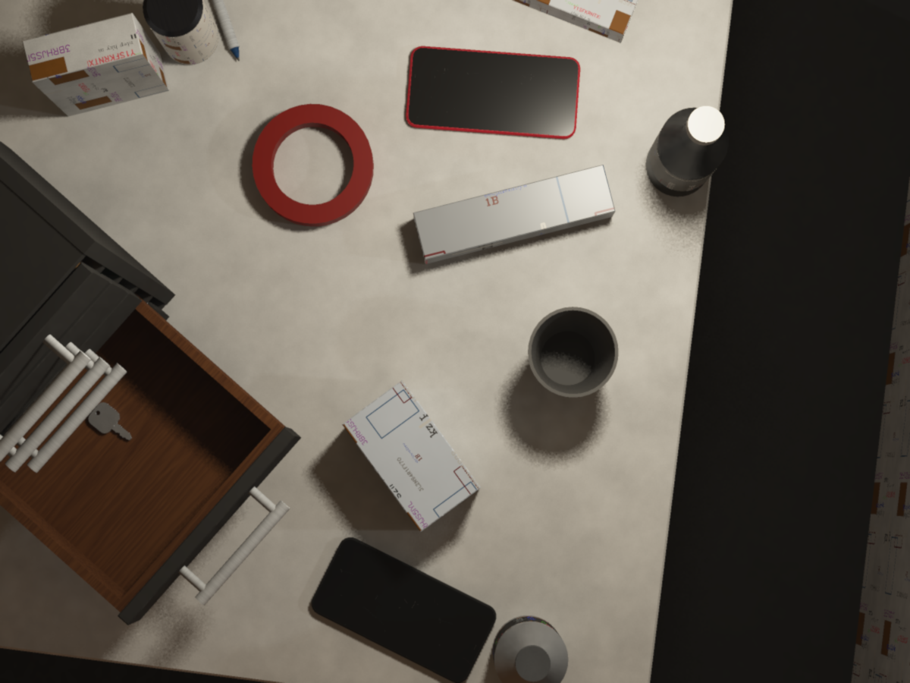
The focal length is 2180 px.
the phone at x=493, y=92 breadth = 0.08 m
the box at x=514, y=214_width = 0.05 m
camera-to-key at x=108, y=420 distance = 1.91 m
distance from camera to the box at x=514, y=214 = 1.99 m
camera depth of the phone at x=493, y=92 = 2.03 m
